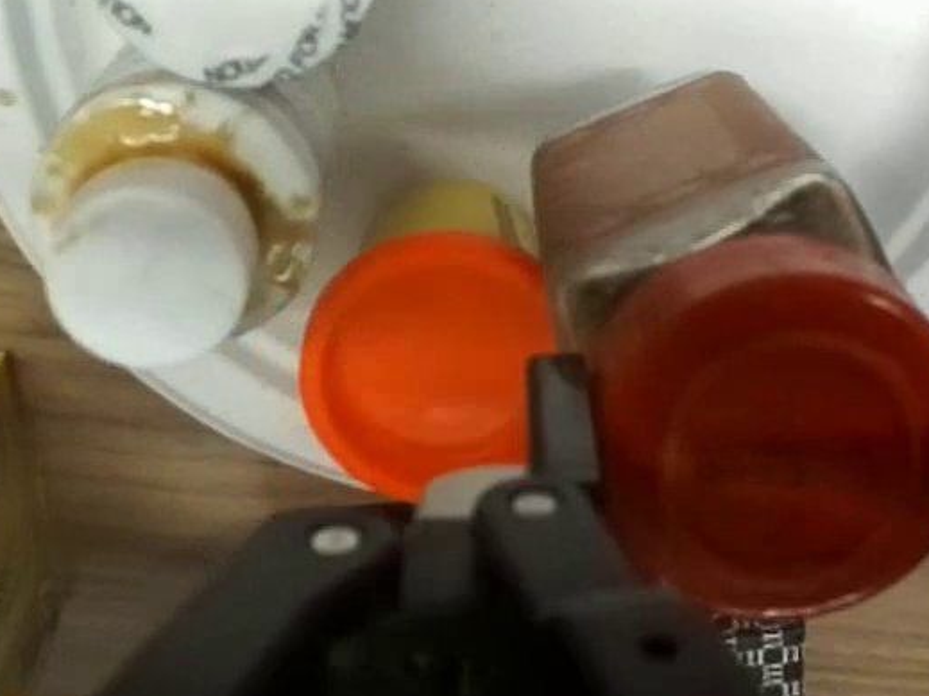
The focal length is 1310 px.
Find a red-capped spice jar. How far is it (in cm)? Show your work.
Pixel: (777, 378)
Opposite edges: (768, 236), (805, 613)
Apparent size = √((805 − 768)² + (613 − 236)²) = 379 px
Real size ≈ 4.4 cm
Distance from the camera = focal length × real size ÷ apparent size = 1310 × 4.4 ÷ 379 = 15.2 cm
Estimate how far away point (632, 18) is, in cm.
25.9
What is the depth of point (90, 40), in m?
0.251
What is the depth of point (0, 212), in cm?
25.1
